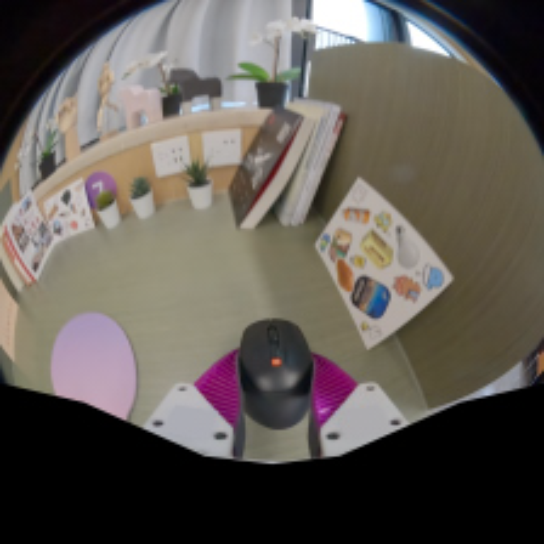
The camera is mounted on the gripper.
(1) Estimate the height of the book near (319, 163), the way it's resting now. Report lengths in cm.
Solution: 24.2 centimetres
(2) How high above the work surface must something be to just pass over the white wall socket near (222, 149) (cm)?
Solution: 16.0 centimetres
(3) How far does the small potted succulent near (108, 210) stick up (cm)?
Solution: 8.9 centimetres
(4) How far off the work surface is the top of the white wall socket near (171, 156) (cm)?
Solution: 16.2 centimetres
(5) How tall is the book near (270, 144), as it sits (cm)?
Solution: 21.3 centimetres
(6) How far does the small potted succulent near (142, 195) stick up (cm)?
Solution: 9.4 centimetres
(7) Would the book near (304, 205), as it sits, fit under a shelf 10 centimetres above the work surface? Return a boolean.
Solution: False
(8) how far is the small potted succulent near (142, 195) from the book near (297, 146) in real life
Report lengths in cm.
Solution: 36.5 centimetres
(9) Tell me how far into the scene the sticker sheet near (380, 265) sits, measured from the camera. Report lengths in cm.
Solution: 25.9 centimetres
